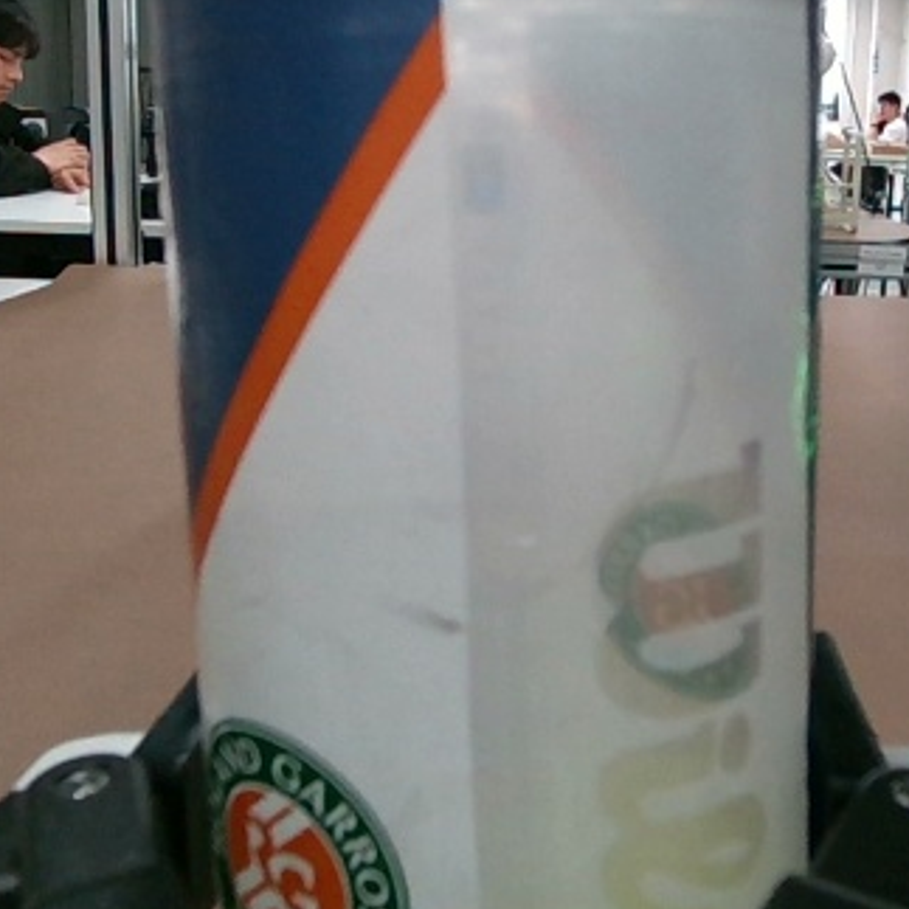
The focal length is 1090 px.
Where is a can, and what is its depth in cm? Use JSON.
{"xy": [482, 54], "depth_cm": 8.6}
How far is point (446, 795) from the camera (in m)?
0.098
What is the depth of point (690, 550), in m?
0.100
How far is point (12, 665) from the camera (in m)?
0.368
